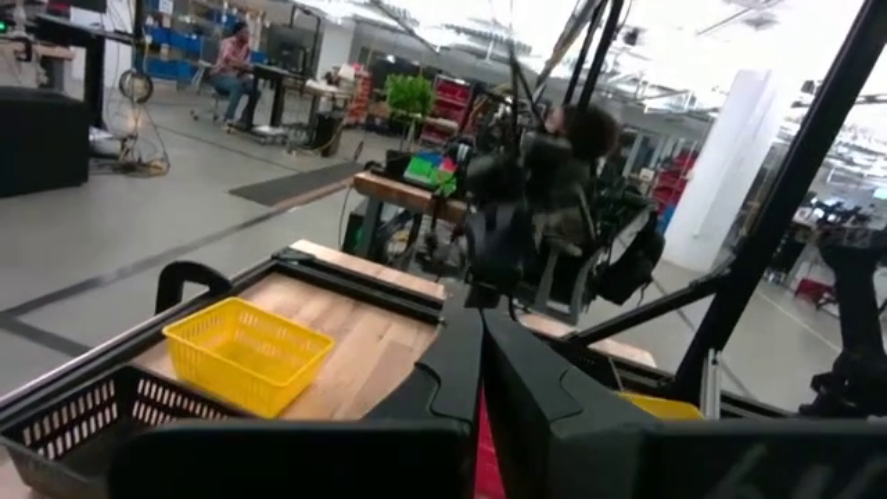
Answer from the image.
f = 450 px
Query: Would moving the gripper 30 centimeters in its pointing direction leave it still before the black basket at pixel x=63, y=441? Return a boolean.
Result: False
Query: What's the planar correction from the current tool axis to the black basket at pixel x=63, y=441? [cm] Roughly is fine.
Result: Left by 32 centimeters, then down by 21 centimeters
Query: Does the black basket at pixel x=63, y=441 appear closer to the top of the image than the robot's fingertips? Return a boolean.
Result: False
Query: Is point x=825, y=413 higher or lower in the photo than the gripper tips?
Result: Lower
